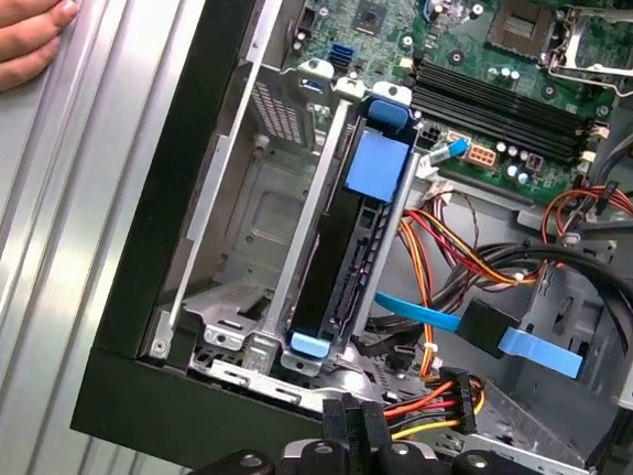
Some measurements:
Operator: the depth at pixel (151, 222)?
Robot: 17.3 centimetres
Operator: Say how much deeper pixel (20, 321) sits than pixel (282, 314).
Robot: 15.8 centimetres
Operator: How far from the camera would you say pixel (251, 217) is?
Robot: 34.2 centimetres
